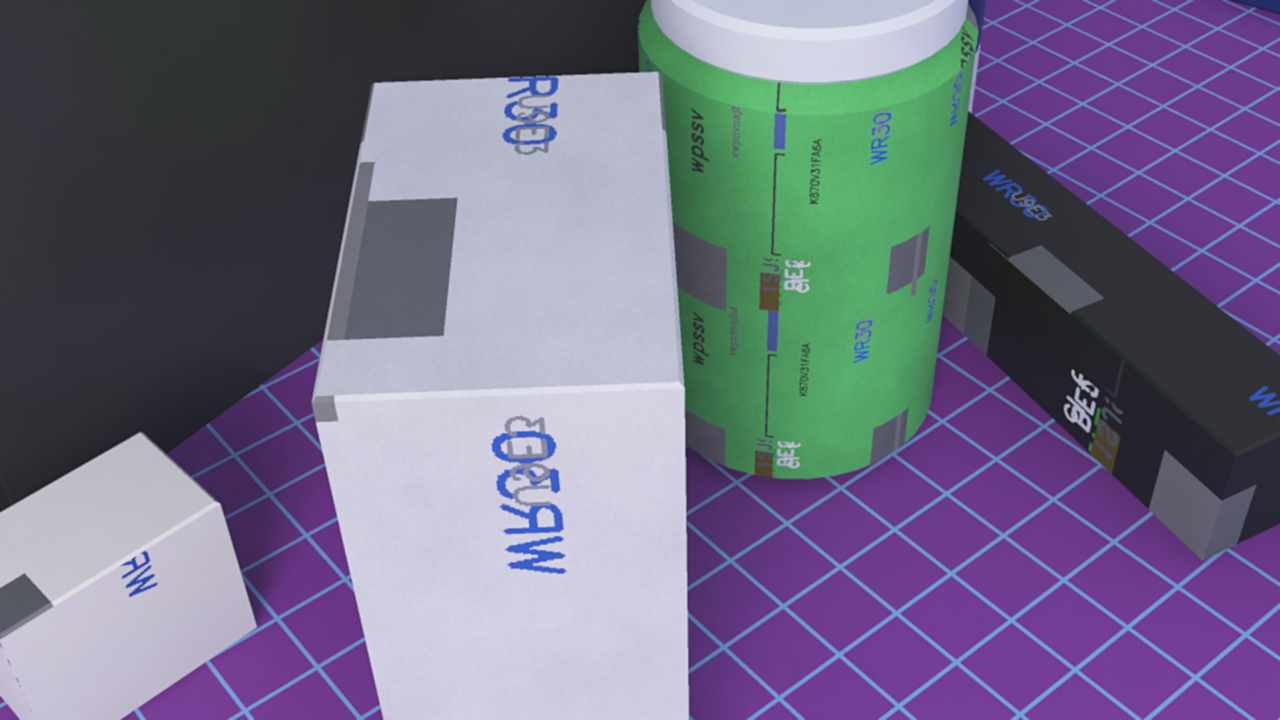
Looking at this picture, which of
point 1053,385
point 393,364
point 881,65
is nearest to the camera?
point 393,364

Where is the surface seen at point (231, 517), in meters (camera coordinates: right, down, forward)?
(-0.119, 0.046, 0.458)

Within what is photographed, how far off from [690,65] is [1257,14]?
0.373 m

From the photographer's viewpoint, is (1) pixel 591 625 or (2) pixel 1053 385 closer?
(1) pixel 591 625

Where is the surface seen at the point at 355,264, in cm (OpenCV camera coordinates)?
(-5.3, -1.8, 29.3)

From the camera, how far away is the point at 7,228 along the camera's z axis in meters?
0.400

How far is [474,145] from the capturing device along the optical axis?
1.055ft

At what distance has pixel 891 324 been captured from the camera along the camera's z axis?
42.4 cm

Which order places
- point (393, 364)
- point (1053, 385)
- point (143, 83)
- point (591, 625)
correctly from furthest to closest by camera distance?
1. point (1053, 385)
2. point (143, 83)
3. point (591, 625)
4. point (393, 364)

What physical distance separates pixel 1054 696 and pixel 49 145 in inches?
11.50

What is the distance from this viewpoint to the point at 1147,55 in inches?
24.98

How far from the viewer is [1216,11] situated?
659 millimetres

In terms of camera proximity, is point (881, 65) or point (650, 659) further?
point (881, 65)

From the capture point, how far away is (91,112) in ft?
1.333

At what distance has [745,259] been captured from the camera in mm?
406

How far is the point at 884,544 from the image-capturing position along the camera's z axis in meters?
0.443

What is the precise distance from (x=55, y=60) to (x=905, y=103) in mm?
210

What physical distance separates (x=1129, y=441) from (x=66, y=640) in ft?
0.946

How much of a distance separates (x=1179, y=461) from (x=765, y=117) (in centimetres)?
15.4

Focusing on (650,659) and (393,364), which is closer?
(393,364)

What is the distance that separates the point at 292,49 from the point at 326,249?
7.1 centimetres

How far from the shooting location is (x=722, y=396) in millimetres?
442

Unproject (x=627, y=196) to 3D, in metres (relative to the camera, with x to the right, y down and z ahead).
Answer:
(-0.002, -0.032, 0.307)
